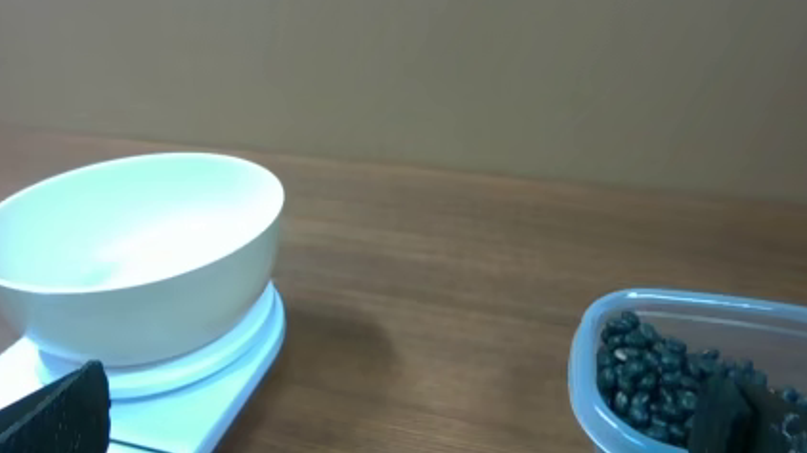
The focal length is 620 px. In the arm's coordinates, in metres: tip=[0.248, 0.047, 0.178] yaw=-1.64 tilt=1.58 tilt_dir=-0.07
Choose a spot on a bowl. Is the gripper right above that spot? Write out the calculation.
Bowl: pixel (121, 255)
Going straight down, the gripper lands: below the image
Gap right in the image ≈ -0.190 m
Gap up in the image ≈ 0.273 m
Image right, in the arm's axes = (cos(yaw), sin(yaw)) = (cos(-1.64), sin(-1.64)) = (-0.069, -0.998)
Image up, in the arm's axes = (-sin(yaw), cos(yaw)) = (0.998, -0.069)
Move = gap right × image right + gap up × image up = -0.190 × (-0.069, -0.998) + 0.273 × (0.998, -0.069) = (0.286, 0.171) m
Target = tip + move = (0.248, 0.047) + (0.286, 0.171) = (0.534, 0.218) m
Length of the move = √(0.286² + 0.171²) = 0.333 m
Lined up (within 0.02 m)? 0.333 ≥ 0.02, so no
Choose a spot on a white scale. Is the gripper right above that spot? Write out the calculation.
White scale: pixel (176, 396)
Going straight down, the gripper lands: below the image
Gap right in the image ≈ -0.124 m
Gap up in the image ≈ 0.175 m
Image right, in the arm's axes = (cos(yaw), sin(yaw)) = (cos(-1.64), sin(-1.64)) = (-0.069, -0.998)
Image up, in the arm's axes = (-sin(yaw), cos(yaw)) = (0.998, -0.069)
Move = gap right × image right + gap up × image up = -0.124 × (-0.069, -0.998) + 0.175 × (0.998, -0.069) = (0.183, 0.112) m
Target = tip + move = (0.248, 0.047) + (0.183, 0.112) = (0.431, 0.159) m
Length of the move = √(0.183² + 0.112²) = 0.215 m
Lined up (within 0.02 m)? 0.215 ≥ 0.02, so no
